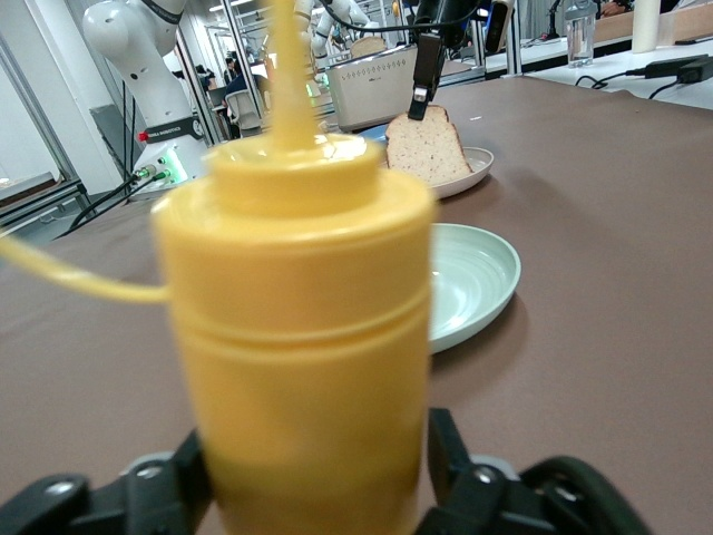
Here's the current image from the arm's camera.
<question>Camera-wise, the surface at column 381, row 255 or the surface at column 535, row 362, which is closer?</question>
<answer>the surface at column 381, row 255</answer>
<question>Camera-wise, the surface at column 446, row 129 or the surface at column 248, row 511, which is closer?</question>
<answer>the surface at column 248, row 511</answer>
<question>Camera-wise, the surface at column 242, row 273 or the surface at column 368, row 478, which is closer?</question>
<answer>the surface at column 242, row 273</answer>
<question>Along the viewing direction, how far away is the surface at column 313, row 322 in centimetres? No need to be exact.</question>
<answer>approximately 9 centimeters</answer>
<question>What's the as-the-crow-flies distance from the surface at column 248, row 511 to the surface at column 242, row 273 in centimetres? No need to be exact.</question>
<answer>approximately 7 centimeters</answer>
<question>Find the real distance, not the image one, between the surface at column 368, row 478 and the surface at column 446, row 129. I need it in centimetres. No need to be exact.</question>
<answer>approximately 56 centimeters</answer>
